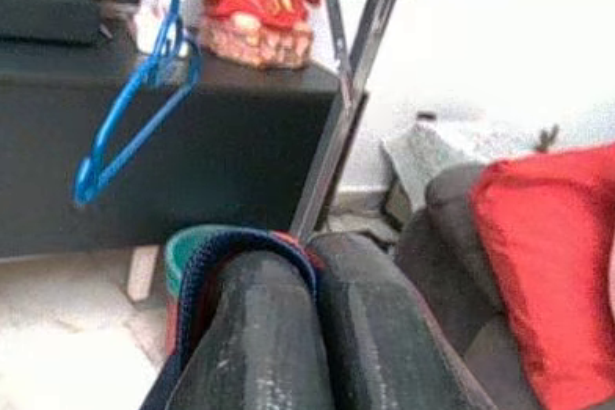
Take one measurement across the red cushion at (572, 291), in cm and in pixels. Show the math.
True size ≈ 32.0 cm
Edge pixels: (549, 155), (592, 404)
Apparent size = √((592 − 549)² + (404 − 155)²) = 253 px
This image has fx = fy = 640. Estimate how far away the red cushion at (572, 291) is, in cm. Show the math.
Depth = focal length × true size ÷ apparent size = 640 × 32.0 ÷ 253 = 80.9 cm
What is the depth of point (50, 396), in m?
1.114
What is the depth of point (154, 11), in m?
1.150
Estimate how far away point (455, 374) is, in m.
0.066
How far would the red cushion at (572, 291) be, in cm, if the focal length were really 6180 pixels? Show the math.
Depth = focal length × true size ÷ apparent size = 6180 × 32.0 ÷ 253 = 781.7 cm
